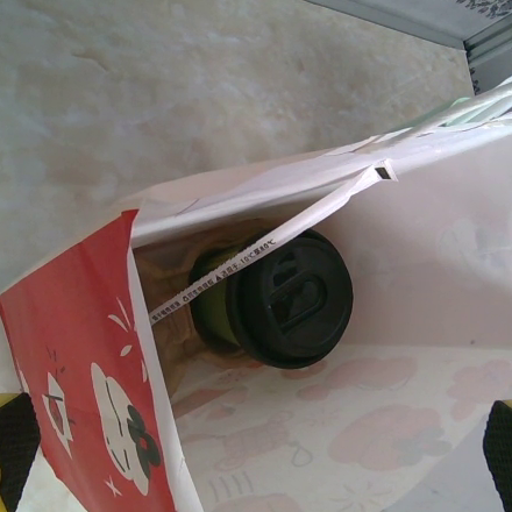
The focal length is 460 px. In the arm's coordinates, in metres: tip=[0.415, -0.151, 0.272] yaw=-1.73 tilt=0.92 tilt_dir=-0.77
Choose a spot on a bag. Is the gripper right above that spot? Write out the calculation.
Bag: at (476, 237)
Spot straight below the gripper: (24, 385)
Gap right in the picture: about 0.175 m
Gap up in the picture: about 0.080 m
Picture right, in the arm's axes = (cos(yaw), sin(yaw)) = (cos(-1.73), sin(-1.73)) = (-0.159, -0.987)
Picture up, in the arm's axes = (-sin(yaw), cos(yaw)) = (0.987, -0.159)
Move = gap right * picture right + gap up * picture up = 0.175 * (-0.159, -0.987) + 0.080 * (0.987, -0.159) = (0.051, -0.185) m
Goal = tip + move = (0.415, -0.151) + (0.051, -0.185) = (0.466, -0.336) m
Distance to move = sqrt(0.051^2 + (-0.185)^2) = 0.192 m
Lined up (within 0.02 m)? 0.192 >= 0.02, so no
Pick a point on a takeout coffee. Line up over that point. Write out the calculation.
Takeout coffee: at (288, 301)
Spot straight below the gripper: (24, 385)
Gap right in the picture: about 0.113 m
Gap up in the picture: about 0.049 m
Picture right, in the arm's axes = (cos(yaw), sin(yaw)) = (cos(-1.73), sin(-1.73)) = (-0.159, -0.987)
Picture up, in the arm's axes = (-sin(yaw), cos(yaw)) = (0.987, -0.159)
Move = gap right * picture right + gap up * picture up = 0.113 * (-0.159, -0.987) + 0.049 * (0.987, -0.159) = (0.030, -0.119) m
Goal = tip + move = (0.415, -0.151) + (0.030, -0.119) = (0.445, -0.270) m
Distance to move = sqrt(0.030^2 + (-0.119)^2) = 0.123 m
Lined up to begin with (within 0.02 m)? 0.123 >= 0.02, so no
